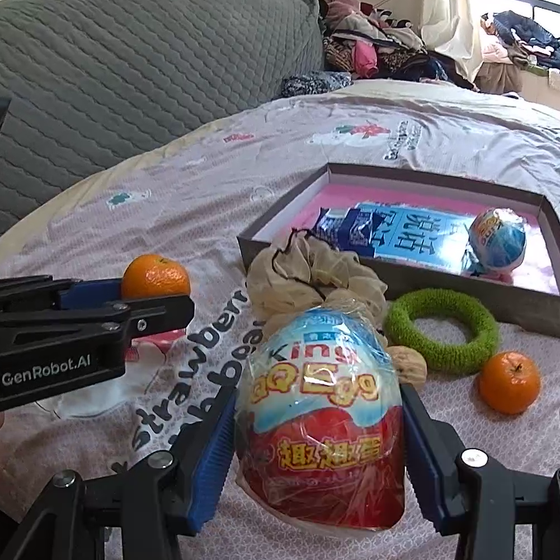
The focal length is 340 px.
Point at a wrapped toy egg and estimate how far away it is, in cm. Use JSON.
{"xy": [319, 416], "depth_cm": 8.4}
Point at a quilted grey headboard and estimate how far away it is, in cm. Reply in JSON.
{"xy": [98, 75], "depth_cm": 56.3}
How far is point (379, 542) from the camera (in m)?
0.134
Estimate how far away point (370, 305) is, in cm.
21.6
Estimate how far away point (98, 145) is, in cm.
62.4
